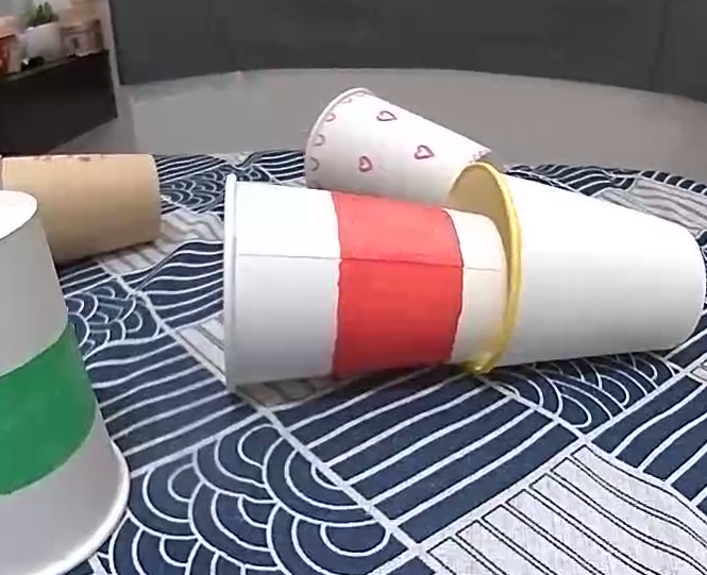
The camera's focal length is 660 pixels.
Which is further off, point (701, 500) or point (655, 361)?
Point (655, 361) is deeper.

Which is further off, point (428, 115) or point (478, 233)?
Looks like point (428, 115).

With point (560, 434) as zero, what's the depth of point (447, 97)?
816 millimeters behind.

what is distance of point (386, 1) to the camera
Point (386, 1) sits about 964 millimeters away.

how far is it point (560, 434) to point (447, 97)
Around 894 millimeters.

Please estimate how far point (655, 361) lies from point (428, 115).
Straight line: 850 millimeters.

